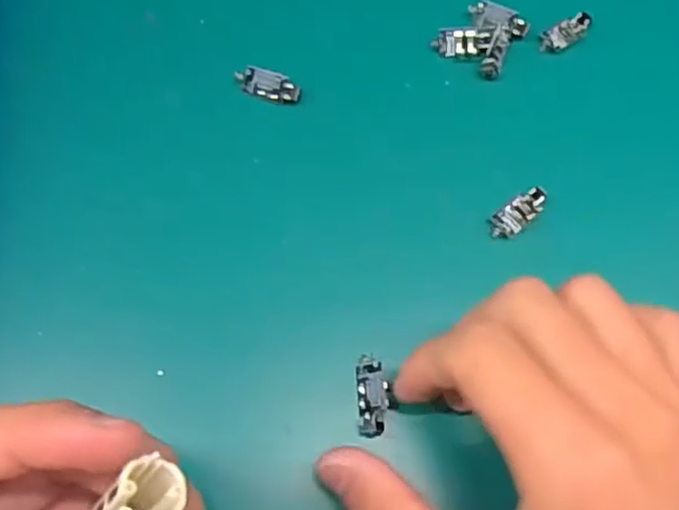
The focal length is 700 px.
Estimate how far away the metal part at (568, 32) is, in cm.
30.1
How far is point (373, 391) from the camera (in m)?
0.232
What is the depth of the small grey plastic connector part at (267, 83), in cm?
28.2
